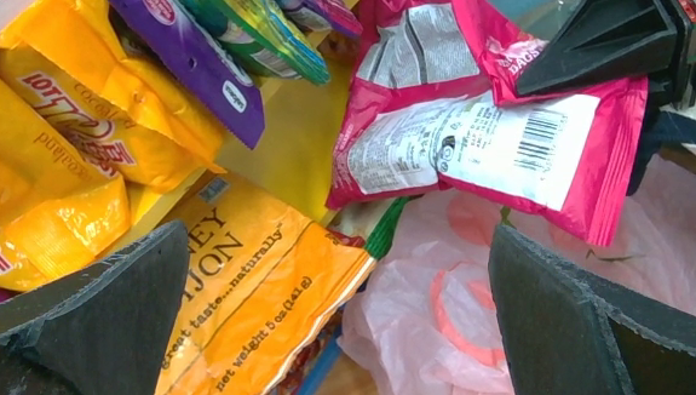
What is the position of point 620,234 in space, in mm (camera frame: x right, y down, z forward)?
(222, 30, 429)

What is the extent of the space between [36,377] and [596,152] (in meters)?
0.26

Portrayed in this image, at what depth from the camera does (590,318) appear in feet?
0.30

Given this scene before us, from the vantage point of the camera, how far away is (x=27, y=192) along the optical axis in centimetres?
26.8

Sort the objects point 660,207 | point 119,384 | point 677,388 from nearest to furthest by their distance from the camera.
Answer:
point 677,388, point 119,384, point 660,207

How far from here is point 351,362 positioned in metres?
0.50

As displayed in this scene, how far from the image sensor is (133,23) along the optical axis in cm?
25.2

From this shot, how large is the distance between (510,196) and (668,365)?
0.702 feet

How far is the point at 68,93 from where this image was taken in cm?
25.7

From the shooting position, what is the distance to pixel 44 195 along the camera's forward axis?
0.906 ft

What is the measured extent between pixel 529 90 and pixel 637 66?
5.4cm

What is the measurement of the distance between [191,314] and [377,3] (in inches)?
10.30

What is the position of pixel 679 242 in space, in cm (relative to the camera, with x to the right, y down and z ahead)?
(25.9, 3.5, 41.0)

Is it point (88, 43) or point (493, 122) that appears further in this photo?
point (493, 122)

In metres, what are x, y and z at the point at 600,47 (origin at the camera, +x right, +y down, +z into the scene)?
(0.137, -0.081, 0.280)

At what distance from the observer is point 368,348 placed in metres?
0.41

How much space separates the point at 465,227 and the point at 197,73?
237 mm

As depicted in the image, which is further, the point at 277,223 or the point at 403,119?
the point at 277,223

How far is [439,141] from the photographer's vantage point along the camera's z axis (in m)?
0.30

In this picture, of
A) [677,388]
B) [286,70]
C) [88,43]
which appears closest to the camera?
[677,388]

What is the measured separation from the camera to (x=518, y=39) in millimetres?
316

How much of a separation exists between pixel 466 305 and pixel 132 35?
0.26 metres

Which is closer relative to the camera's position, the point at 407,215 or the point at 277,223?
the point at 277,223
